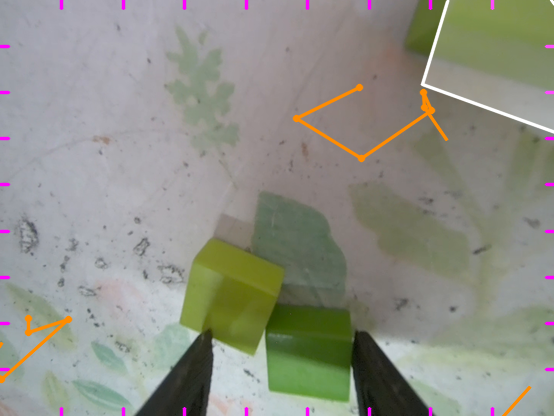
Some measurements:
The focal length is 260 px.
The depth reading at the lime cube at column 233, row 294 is 9 cm.
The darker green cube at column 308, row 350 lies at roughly 9 cm from the camera.
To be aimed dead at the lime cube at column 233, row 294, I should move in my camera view up.
